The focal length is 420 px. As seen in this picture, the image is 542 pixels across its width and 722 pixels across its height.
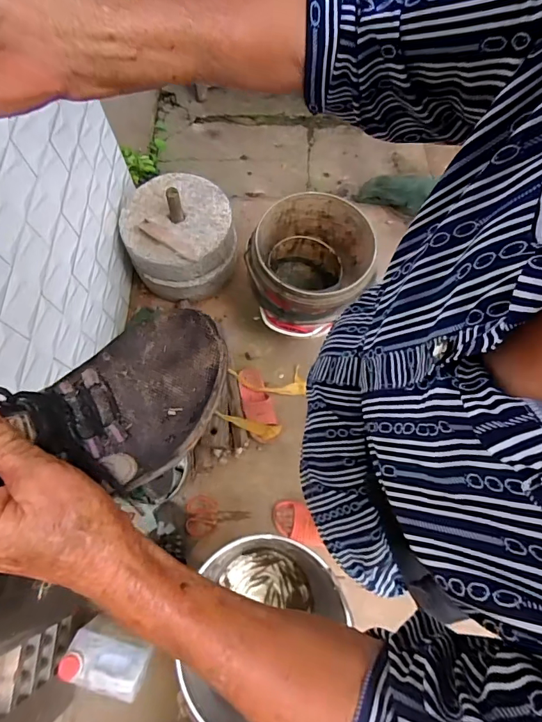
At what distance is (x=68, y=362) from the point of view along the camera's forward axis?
36.47 inches

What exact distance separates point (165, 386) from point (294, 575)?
96.3 centimetres

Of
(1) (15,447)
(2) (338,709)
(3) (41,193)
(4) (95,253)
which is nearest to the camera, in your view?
(1) (15,447)

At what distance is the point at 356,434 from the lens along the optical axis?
37.4cm

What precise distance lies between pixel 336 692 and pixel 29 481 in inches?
7.59

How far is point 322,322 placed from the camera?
1119 mm

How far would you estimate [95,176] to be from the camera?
3.283 ft

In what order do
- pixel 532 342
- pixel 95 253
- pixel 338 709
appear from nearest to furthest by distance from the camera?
pixel 532 342 → pixel 338 709 → pixel 95 253

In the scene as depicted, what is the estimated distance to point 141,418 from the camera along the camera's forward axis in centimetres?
27.0

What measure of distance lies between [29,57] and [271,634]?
13.00 inches

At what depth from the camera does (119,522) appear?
0.235 m

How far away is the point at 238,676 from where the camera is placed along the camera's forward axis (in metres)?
0.238

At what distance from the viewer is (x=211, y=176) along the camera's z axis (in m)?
1.612

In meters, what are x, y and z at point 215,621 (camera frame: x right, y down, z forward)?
(-0.030, 0.136, 0.242)

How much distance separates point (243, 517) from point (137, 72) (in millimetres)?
1084

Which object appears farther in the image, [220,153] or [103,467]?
[220,153]

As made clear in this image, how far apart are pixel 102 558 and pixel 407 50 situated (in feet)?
1.086

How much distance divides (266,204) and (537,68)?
1.337m

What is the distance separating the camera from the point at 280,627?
0.257 meters

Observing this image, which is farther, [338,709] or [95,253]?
[95,253]

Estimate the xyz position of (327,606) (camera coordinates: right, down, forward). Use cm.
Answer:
(13.1, 56.7, 107.6)

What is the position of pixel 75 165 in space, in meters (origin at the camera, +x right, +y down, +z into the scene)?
(-0.438, -0.440, 0.889)

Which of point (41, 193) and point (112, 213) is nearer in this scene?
point (41, 193)
